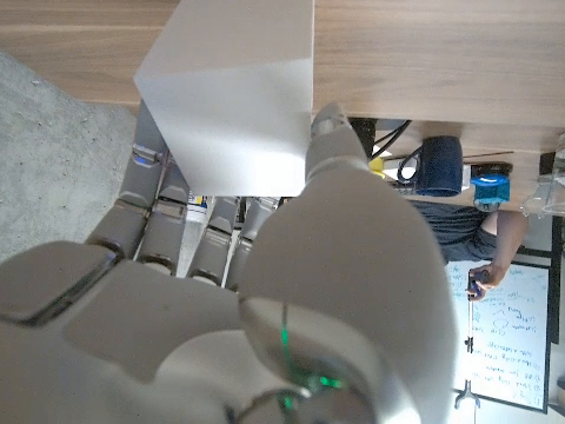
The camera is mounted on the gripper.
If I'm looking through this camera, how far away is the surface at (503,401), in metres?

About 1.738 metres.

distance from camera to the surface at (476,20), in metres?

About 0.251 metres.

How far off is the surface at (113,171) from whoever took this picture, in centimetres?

About 57.5 centimetres.

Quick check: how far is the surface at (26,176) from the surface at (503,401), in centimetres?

About 246.9 centimetres.

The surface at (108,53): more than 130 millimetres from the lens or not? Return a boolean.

True

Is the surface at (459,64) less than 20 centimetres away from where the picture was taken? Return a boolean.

False

